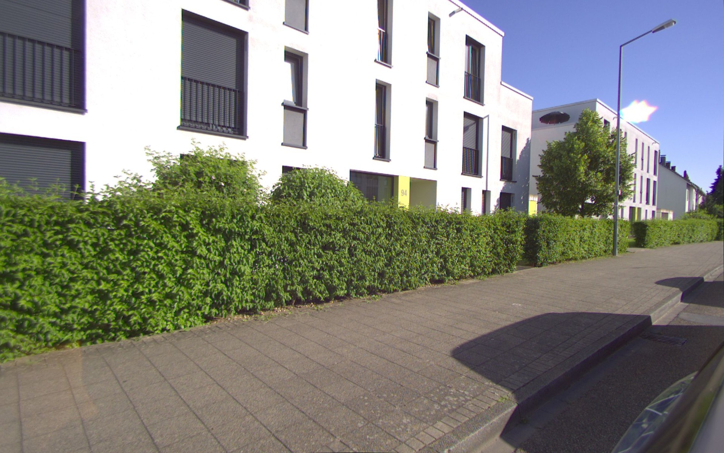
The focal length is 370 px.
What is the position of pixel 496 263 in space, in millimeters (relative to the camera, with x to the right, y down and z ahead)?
(3463, 987, 9293)

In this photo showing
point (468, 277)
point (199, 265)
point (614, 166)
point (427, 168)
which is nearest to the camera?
point (199, 265)

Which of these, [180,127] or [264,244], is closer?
[264,244]

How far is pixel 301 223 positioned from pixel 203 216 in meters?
1.38

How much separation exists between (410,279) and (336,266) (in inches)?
70.8

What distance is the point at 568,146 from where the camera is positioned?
1738 cm

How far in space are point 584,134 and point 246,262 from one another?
1814 centimetres

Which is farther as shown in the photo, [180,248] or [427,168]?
[427,168]

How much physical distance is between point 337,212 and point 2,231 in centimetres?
378

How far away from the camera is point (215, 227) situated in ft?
15.0

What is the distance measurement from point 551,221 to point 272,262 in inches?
363

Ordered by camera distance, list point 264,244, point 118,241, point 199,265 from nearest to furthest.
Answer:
point 118,241, point 199,265, point 264,244

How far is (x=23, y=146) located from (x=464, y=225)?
8.14m

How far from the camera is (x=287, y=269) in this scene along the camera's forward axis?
17.5 ft

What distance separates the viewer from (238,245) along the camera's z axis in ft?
15.8

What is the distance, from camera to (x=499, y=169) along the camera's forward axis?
16.2m

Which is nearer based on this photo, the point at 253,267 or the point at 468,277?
the point at 253,267

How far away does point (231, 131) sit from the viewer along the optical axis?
857 cm

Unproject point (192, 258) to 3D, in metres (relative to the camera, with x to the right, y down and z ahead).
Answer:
(-1.94, 0.40, 4.40)

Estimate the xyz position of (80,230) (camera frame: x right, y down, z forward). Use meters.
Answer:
(-2.73, 0.08, 3.69)

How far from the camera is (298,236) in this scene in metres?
5.39

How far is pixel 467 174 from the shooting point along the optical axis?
14.6 meters

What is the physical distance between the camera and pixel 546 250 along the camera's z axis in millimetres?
10999
